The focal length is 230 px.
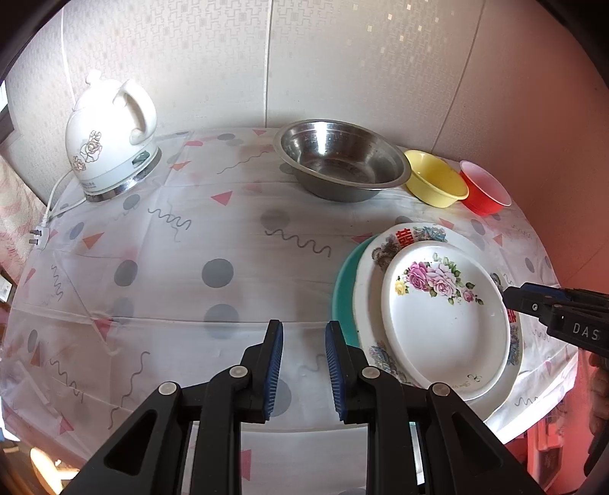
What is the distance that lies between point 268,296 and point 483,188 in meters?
0.432

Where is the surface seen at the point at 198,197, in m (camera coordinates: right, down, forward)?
(-0.128, -0.083, 0.257)

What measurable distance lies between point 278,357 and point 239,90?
417 mm

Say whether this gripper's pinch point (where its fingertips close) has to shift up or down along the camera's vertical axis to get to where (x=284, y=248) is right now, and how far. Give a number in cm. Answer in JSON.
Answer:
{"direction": "up", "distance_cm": 5.2}

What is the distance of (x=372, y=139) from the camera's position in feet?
0.985

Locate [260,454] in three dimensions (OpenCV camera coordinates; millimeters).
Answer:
(-31, 135, 126)

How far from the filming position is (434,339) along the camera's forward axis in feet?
0.579

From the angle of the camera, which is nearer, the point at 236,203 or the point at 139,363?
the point at 139,363

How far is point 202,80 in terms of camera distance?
0.907ft

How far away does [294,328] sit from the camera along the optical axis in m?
0.186

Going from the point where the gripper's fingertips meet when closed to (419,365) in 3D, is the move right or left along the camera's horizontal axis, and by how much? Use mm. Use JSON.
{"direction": "right", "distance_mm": 95}

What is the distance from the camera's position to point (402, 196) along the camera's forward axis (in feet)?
0.982

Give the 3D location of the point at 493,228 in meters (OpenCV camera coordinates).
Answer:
(0.325, -0.065, 0.297)

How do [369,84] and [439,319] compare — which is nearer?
[439,319]

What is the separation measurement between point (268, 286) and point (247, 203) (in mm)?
110

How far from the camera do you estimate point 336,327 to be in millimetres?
112

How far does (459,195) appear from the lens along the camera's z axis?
0.925 feet

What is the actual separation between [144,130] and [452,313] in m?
0.415

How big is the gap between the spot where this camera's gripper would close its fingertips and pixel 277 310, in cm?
6.6

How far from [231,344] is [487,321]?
0.248m

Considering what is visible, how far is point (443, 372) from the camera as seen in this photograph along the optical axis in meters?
0.159

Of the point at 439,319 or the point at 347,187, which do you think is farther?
the point at 347,187

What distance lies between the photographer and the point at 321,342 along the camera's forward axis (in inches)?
7.18

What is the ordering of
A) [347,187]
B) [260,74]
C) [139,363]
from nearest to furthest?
[139,363]
[347,187]
[260,74]

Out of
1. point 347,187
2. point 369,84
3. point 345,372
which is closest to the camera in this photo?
point 345,372

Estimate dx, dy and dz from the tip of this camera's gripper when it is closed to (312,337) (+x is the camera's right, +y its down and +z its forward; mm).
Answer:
(8, 23, 53)

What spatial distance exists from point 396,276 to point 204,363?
0.175 meters
